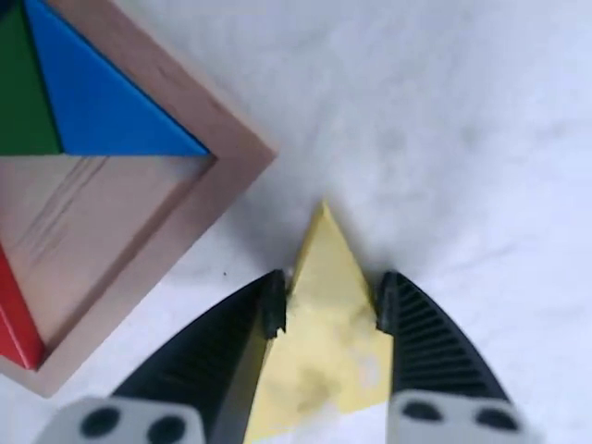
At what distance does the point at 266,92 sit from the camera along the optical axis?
0.351 ft

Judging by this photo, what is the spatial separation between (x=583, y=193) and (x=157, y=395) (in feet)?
0.407

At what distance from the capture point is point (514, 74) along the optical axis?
0.106m

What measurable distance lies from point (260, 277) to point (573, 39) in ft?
0.345

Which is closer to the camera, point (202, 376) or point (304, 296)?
point (202, 376)

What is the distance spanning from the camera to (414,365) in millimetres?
91

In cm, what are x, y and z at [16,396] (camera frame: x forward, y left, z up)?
(16.3, 10.7, -7.0)

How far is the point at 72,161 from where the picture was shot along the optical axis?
0.367 ft

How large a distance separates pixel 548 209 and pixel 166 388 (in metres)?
0.113

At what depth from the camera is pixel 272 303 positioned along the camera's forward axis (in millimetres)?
115

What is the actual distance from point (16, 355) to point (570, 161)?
0.182 metres

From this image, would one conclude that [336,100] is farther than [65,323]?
No

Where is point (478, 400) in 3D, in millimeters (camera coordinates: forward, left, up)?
(78, -35, -34)

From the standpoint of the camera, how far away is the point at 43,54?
95mm

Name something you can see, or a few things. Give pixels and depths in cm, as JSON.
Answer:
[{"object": "tray", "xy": [200, 198], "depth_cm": 11.2}, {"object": "yellow triangle", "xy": [323, 351], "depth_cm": 14.0}, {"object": "blue triangle", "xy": [102, 110], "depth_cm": 10.1}]

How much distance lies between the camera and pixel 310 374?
0.145 m

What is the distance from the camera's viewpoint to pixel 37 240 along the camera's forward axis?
0.123 metres
